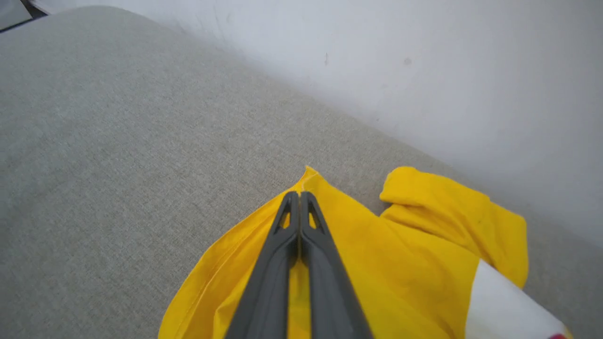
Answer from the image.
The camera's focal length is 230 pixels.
1. What is the depth value of the garment at (405, 244), in cm?
approximately 15.6 cm
2. Need depth of the surface at (552, 78) from the camera. Give it in cm.
approximately 22.7 cm
3. Between the surface at (123, 286) and the garment at (405, 244), how far is it, in cm?
approximately 19.4 cm
4. Let me know the depth of the surface at (386, 141). Give it in cm.
approximately 29.0 cm
